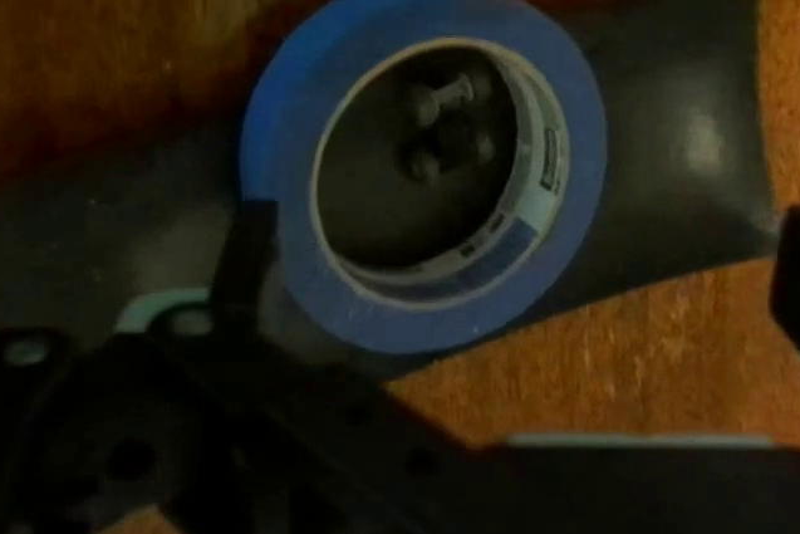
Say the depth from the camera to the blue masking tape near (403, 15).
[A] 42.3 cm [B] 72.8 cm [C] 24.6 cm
C

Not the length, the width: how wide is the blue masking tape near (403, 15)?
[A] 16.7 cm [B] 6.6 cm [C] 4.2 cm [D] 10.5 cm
D

